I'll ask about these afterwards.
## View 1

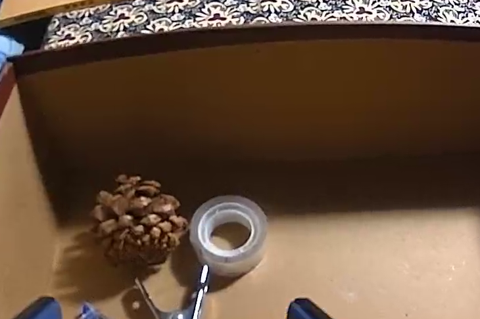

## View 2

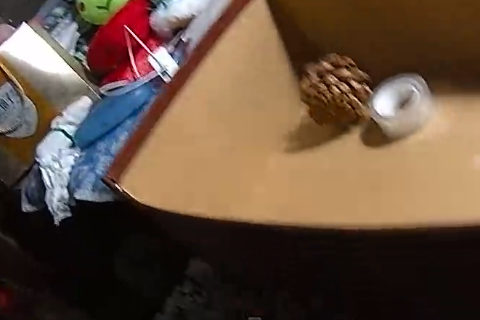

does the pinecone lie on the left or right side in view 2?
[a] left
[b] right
b
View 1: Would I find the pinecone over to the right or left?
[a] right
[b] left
b
